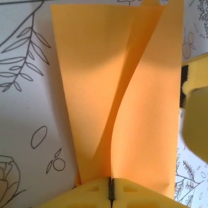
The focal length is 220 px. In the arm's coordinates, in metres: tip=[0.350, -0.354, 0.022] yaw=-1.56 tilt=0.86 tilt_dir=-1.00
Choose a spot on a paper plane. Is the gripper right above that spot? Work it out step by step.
Paper plane: pixel (116, 88)
Spot straight below the gripper: (103, 185)
Error right in the image ≈ 0.000 m
Error up in the image ≈ 0.044 m
Image right, in the arm's axes = (cos(yaw), sin(yaw)) = (cos(-1.56), sin(-1.56)) = (0.011, -1.000)
Image up, in the arm's axes = (-sin(yaw), cos(yaw)) = (1.000, 0.011)
Move = error right × image right + error up × image up = 0.000 × (0.011, -1.000) + 0.044 × (1.000, 0.011) = (0.044, 0.000) m
Goal = tip + move = (0.350, -0.354) + (0.044, 0.000) = (0.394, -0.354) m
Length of the move = √(0.044² + 0.000²) = 0.044 m
Lined up (within 0.02 m)? 0.044 ≥ 0.02, so no
